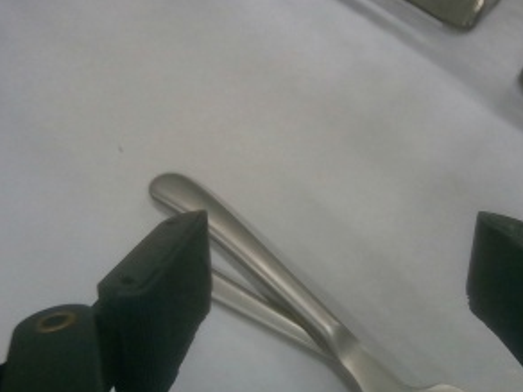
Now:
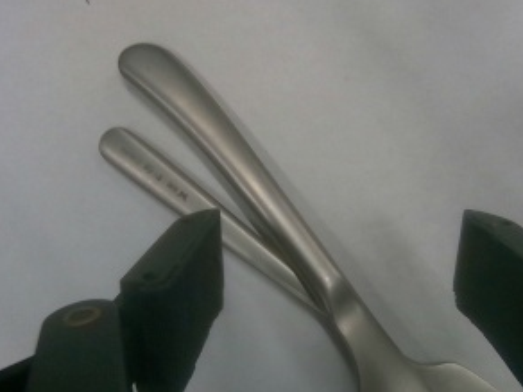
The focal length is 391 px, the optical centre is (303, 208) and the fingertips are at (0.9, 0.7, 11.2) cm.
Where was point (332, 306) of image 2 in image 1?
[336, 349]
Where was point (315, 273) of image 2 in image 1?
[319, 324]
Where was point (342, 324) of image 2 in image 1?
[347, 362]
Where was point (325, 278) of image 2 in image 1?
[326, 327]
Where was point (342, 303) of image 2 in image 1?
[344, 344]
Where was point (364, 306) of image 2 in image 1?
[361, 345]
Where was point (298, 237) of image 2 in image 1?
[301, 298]
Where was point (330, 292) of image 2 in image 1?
[333, 338]
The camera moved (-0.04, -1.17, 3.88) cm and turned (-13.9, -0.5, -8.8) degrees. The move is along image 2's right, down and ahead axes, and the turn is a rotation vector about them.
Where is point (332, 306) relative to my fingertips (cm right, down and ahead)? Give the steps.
Match in image 1: (336, 349)
Lens distortion: small
Corrected for the turn = (336, 349) rotated by (13.9, 0.5, 8.8) degrees = (324, 252)
Parallax in y = 252 - 306 = -54 px
Pixels from centre = 252 - 208 = 44 px
Depth = (focal length * move down - pixels from centre * move ahead) / parallax = (391 * (-1.17) - 44 * 3.88) / (-54) = (-457.47 - 170.72) / (-54) = -628.19 / (-54) = 11.6 cm
Right of the camera = (x - centre x) * depth / focal length = (332 - 303) * 11.6 / 391 = 0.9 cm
Down from the camera = (y - centre y) * depth / focal length = (306 - 208) * 11.6 / 391 = 2.9 cm
From the fingertips = (right, down, depth) - fingertips = (0.9, 2.9, 11.6) - (0.9, 0.7, 11.2) = (0.0, 2.2, 0.4) cm
If I closed now, would that point be between the fingertips? no
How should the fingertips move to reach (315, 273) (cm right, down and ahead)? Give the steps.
Match in image 1: (319, 324)
Lens distortion: small
Corrected for the turn = (319, 324) rotated by (13.9, 0.5, 8.8) degrees = (312, 228)
Parallax in y = 228 - 273 = -45 px
Pixels from centre = 228 - 208 = 20 px
Depth = (focal length * move down - pixels from centre * move ahead) / parallax = (391 * (-1.17) - 20 * 3.88) / (-45) = (-457.47 - 77.6) / (-45) = -535.07 / (-45) = 11.9 cm
Right of the camera = (x - centre x) * depth / focal length = (315 - 303) * 11.9 / 391 = 0.4 cm
Down from the camera = (y - centre y) * depth / focal length = (273 - 208) * 11.9 / 391 = 2.0 cm
From the fingertips = (right, down, depth) - fingertips = (0.4, 2.0, 11.9) - (0.9, 0.7, 11.2) = (-0.5, 1.3, 0.7) cm
If I closed now, would that point be between the fingertips? maybe
